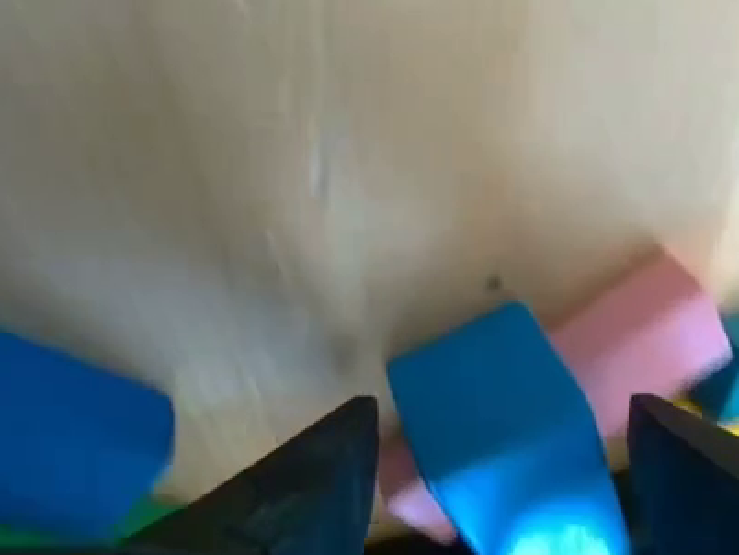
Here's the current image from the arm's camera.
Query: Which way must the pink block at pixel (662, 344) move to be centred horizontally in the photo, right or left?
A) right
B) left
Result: B) left
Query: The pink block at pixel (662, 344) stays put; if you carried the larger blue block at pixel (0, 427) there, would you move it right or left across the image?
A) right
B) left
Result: A) right
